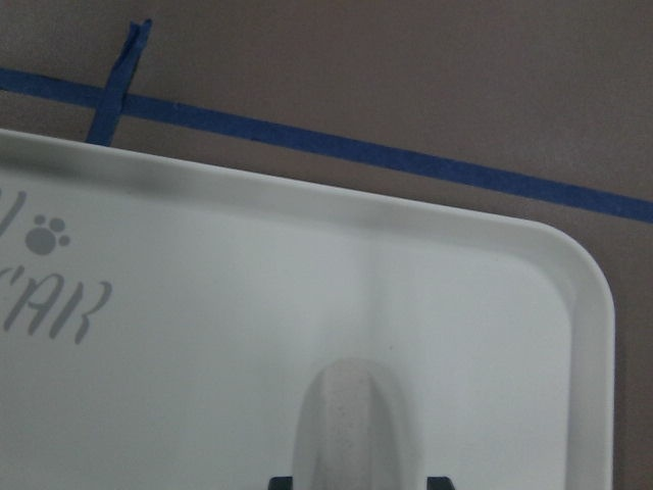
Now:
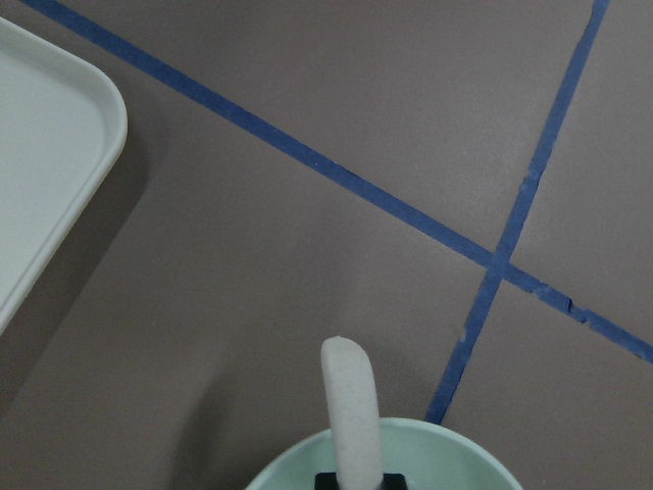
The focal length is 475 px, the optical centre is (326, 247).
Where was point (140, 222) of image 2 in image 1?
[640, 389]
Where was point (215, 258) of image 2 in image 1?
out of view
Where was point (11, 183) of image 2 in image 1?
[493, 396]
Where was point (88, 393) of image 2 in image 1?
out of view
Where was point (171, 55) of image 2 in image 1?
[571, 174]
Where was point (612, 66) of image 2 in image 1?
out of view
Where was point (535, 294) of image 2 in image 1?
out of view
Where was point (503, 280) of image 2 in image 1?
out of view
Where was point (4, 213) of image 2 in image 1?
[505, 437]
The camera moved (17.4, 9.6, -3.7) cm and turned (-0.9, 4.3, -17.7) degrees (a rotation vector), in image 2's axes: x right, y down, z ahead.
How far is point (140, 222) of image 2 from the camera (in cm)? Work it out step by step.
Match in image 1: (640, 389)
Lens distortion: small
Corrected for the turn = (640, 389) rotated by (0.9, -4.3, 17.7) degrees = (537, 455)
Parallax in x = 537 - 140 = 397 px
Pixels from centre = 537 - 326 = 211 px
Depth = (focal length * move right - pixels from centre * move ahead) / parallax = (475 * 17.4 - 211 * (-3.7)) / 397 = (8265 - (-780.7)) / 397 = 9045.7 / 397 = 22.8 cm
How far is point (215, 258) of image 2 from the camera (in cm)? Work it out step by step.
Match in image 1: out of view, so can't triangulate
Depth by eye ~ 23.1 cm
